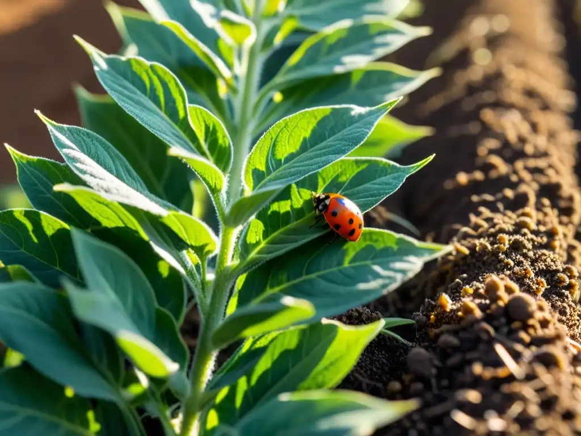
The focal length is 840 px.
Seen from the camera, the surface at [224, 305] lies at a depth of 10.1 cm.
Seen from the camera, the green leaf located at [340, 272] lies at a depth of 9.6 cm.
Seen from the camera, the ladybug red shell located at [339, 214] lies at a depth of 9.8 cm.
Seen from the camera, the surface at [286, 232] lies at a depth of 10.2 cm.
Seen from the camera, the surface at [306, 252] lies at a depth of 10.0 cm.
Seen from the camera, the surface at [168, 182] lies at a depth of 12.8 cm.
